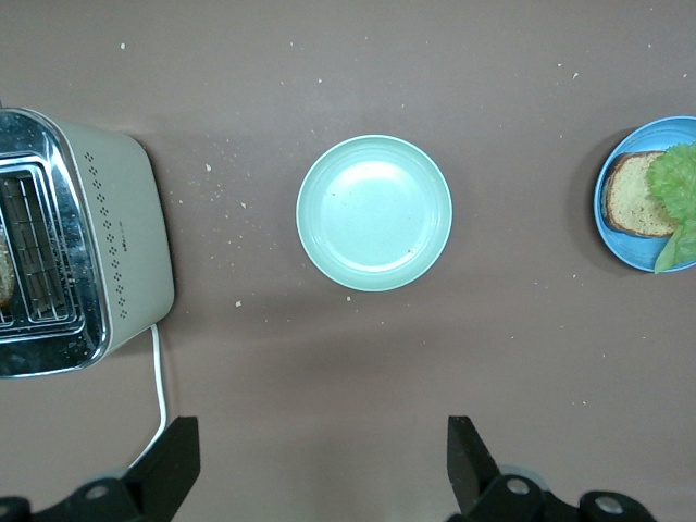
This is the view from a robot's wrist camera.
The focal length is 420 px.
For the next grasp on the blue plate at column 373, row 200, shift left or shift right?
right
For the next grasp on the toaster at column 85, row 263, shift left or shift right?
left
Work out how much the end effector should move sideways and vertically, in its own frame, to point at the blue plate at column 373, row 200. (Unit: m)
right: 0.038 metres / up: 0.112 metres
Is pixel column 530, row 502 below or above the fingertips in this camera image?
below
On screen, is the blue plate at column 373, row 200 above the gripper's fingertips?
yes
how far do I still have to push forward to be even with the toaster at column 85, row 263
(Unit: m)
roughly 0.225 metres
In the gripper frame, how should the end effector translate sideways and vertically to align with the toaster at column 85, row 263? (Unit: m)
left: 0.235 metres / up: 0.044 metres
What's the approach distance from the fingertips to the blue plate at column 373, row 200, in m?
roughly 0.398 metres
